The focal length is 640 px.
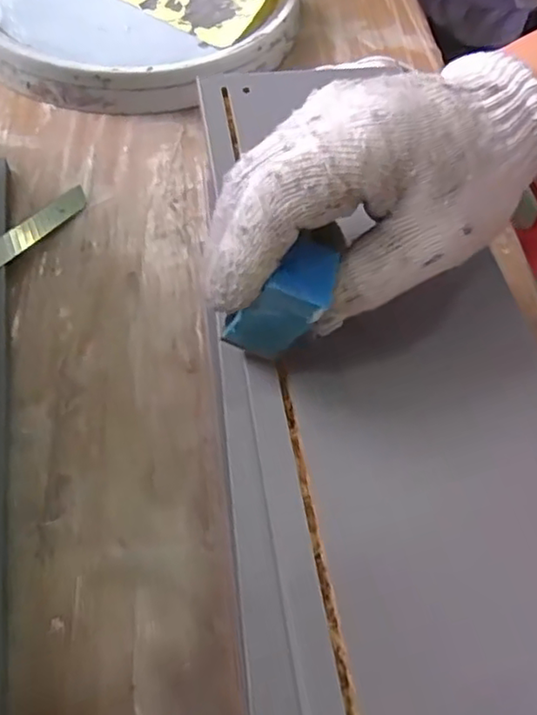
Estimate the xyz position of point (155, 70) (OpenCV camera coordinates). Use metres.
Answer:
(-0.086, -0.216, 0.447)

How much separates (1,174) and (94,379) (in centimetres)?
17.3

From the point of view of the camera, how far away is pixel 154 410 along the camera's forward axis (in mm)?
366

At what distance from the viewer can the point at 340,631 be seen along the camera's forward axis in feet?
0.764

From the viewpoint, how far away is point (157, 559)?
0.331 m

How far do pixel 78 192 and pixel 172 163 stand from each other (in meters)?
0.071

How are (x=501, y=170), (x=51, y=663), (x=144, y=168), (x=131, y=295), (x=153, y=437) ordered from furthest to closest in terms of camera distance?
(x=144, y=168)
(x=131, y=295)
(x=153, y=437)
(x=51, y=663)
(x=501, y=170)

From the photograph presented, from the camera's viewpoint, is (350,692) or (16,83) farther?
(16,83)

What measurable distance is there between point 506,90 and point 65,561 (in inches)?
11.17

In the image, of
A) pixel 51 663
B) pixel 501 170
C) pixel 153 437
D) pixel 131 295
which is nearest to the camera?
pixel 501 170

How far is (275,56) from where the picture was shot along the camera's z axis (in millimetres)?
499

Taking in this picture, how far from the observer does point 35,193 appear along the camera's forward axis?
428 mm

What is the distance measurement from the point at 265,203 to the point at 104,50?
0.361 meters

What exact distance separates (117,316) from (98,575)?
0.139m

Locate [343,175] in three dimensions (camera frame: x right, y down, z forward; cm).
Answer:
(2.4, -6.0, 20.2)

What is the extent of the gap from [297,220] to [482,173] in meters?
0.071

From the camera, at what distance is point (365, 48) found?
0.533 meters

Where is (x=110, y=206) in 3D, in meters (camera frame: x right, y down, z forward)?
(-0.109, -0.105, 0.426)

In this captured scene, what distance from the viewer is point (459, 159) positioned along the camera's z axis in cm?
21.4

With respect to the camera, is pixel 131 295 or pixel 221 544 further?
pixel 131 295

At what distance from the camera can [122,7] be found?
0.503 m

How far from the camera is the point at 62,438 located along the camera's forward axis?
1.157 ft

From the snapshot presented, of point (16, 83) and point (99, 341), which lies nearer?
point (99, 341)
